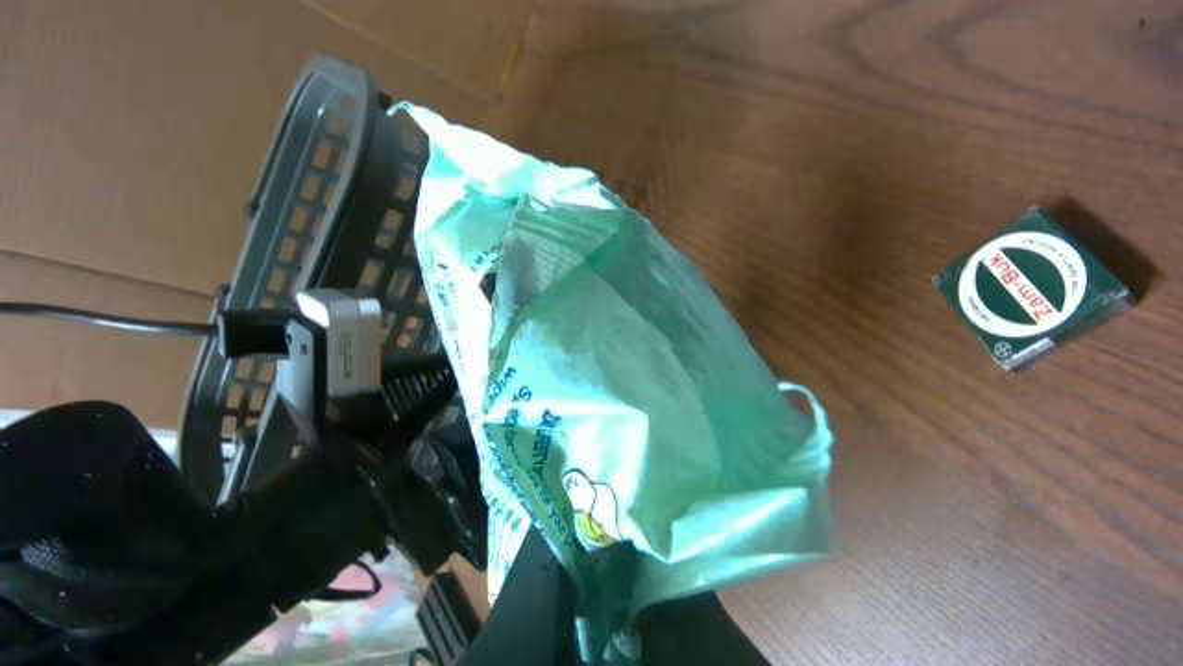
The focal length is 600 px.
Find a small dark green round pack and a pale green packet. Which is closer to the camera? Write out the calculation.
Small dark green round pack: pixel (1028, 287), depth ≈ 30.8 cm
Pale green packet: pixel (601, 472), depth ≈ 7.5 cm
Comparison: 7.5 < 30.8
Closer to the camera: pale green packet
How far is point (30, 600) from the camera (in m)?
0.195
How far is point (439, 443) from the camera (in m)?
0.264
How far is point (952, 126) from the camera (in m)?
0.381
